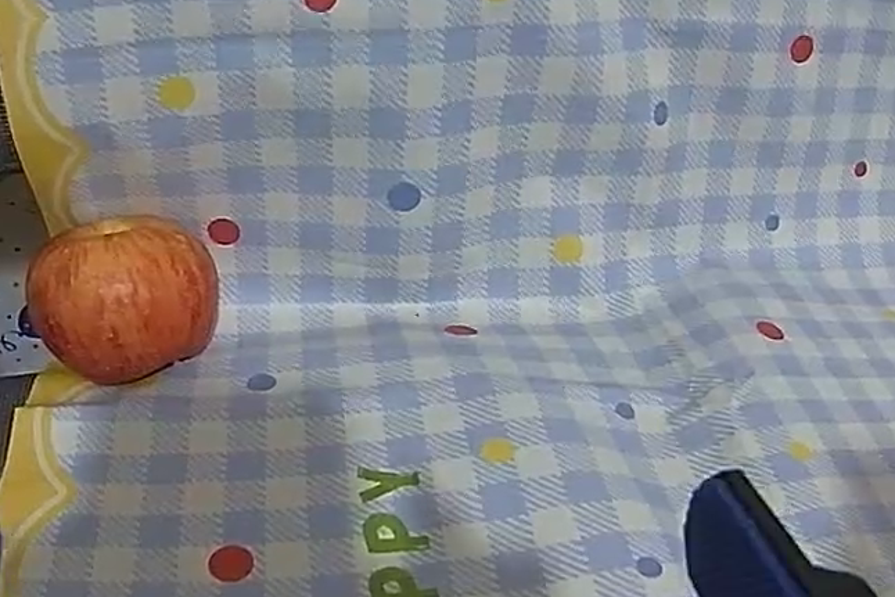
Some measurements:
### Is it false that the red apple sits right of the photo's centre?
yes

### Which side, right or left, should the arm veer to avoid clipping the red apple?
right

